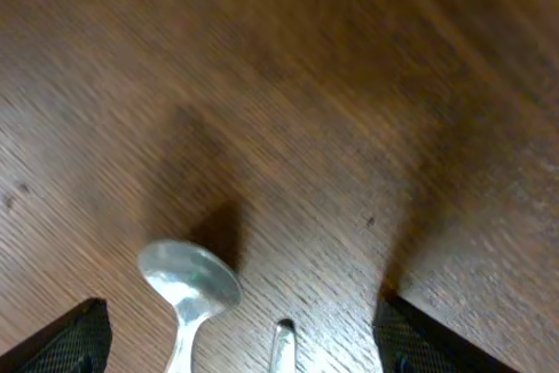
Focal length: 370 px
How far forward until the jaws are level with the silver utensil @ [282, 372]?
0.7 cm.
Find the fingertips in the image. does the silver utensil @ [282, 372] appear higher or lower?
Lower.
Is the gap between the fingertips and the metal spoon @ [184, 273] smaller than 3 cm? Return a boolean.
True
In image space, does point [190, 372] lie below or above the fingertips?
Below.
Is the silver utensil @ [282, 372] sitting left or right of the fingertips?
Right.
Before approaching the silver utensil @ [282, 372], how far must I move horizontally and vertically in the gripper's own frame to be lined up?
Right 1.2 cm / down 3.1 cm.
